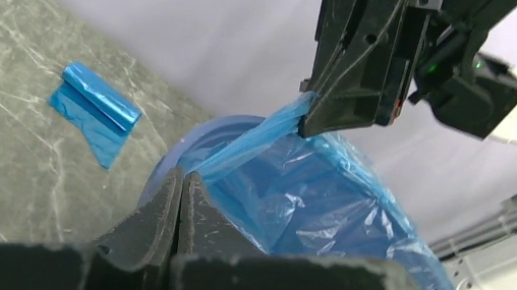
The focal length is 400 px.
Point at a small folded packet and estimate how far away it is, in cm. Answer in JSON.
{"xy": [94, 108], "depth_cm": 55.0}
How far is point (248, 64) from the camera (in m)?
0.70
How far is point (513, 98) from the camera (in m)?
0.34
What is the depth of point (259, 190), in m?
0.26
